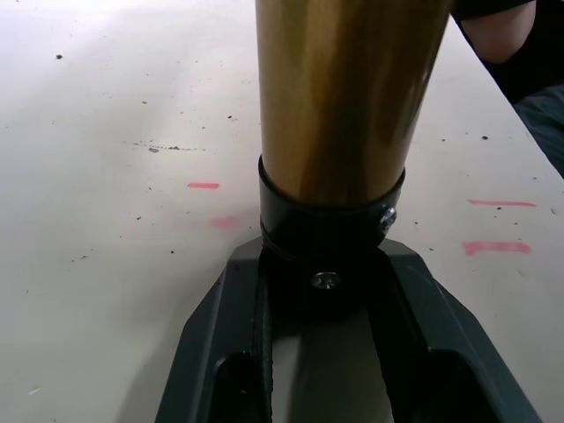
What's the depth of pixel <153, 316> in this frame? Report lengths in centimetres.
9.0 centimetres
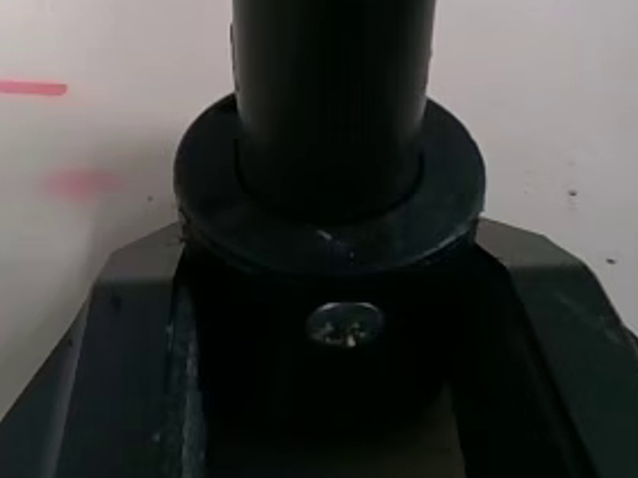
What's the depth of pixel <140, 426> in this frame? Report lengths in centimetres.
6.3 centimetres
